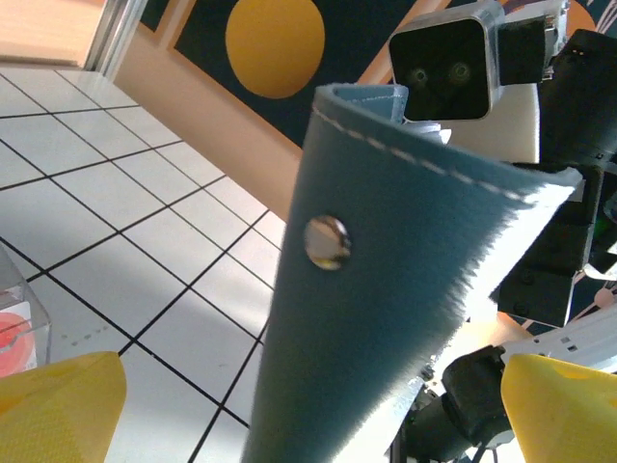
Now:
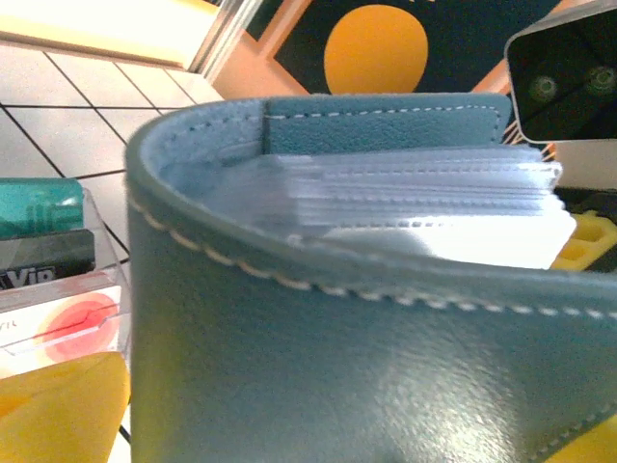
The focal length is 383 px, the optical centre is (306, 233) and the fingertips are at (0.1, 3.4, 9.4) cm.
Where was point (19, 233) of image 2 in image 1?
out of view
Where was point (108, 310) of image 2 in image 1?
[18, 327]
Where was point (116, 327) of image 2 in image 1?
[31, 343]
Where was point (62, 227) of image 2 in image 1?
out of view
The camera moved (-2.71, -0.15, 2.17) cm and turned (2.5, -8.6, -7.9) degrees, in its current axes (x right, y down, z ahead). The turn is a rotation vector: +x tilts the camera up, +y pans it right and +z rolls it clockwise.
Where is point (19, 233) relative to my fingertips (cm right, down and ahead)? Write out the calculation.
In image 1: out of view, so can't triangulate
Estimated depth ≈ 24.2 cm
Right of the camera ≈ -18.4 cm
Down from the camera ≈ 0.0 cm
From the fingertips = (right, down, depth) − fingertips = (-18.4, 0.0, 24.2) − (0.1, 3.4, 9.4) = (-18.5, -3.4, 14.8) cm
Between the fingers? no
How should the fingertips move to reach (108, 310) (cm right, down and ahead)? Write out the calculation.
In image 1: (18, 327)
Lens distortion: small, but the point shifts too little to triangulate reliably
Estimated depth ≈ 25.6 cm
Right of the camera ≈ -13.4 cm
Down from the camera ≈ 5.2 cm
From the fingertips = (right, down, depth) − fingertips = (-13.4, 5.2, 25.6) − (0.1, 3.4, 9.4) = (-13.5, 1.8, 16.2) cm
Between the fingers? no
